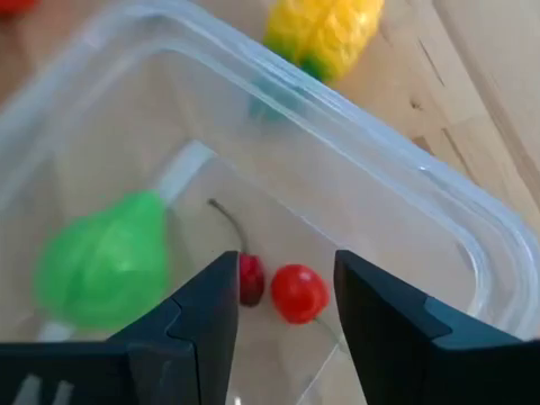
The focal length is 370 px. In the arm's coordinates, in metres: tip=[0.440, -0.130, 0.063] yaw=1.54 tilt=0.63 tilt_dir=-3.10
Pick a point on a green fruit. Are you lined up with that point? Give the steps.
Green fruit: at (100, 281)
Spot straight below the gripper: (283, 278)
Offset right in the image ≈ -0.071 m
Offset up in the image ≈ -0.003 m
Image right, in the arm's axes = (cos(yaw), sin(yaw)) = (cos(1.54), sin(1.54)) = (0.031, 1.000)
Image up, in the arm's axes = (-sin(yaw), cos(yaw)) = (-1.000, 0.031)
Move = offset right × image right + offset up × image up = -0.071 × (0.031, 1.000) + (-0.003) × (-1.000, 0.031) = (0.001, -0.071) m
New position = tip + move = (0.440, -0.130) + (0.001, -0.071) = (0.441, -0.201) m
Distance to move = √(0.001² + (-0.071)²) = 0.071 m
Lined up (within 0.02 m)? 0.071 ≥ 0.02, so no
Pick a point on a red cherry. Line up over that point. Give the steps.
Red cherry: at (300, 294)
Spot straight below the gripper: (283, 278)
Offset right in the image ≈ 0.007 m
Offset up in the image ≈ -0.007 m
Image right, in the arm's axes = (cos(yaw), sin(yaw)) = (cos(1.54), sin(1.54)) = (0.031, 1.000)
Image up, in the arm's axes = (-sin(yaw), cos(yaw)) = (-1.000, 0.031)
Move = offset right × image right + offset up × image up = 0.007 × (0.031, 1.000) + (-0.007) × (-1.000, 0.031) = (0.007, 0.007) m
New position = tip + move = (0.440, -0.130) + (0.007, 0.007) = (0.447, -0.123) m
Distance to move = √(0.007² + 0.007²) = 0.010 m
Already lined up (within 0.02 m)? 0.010 < 0.02, so yes
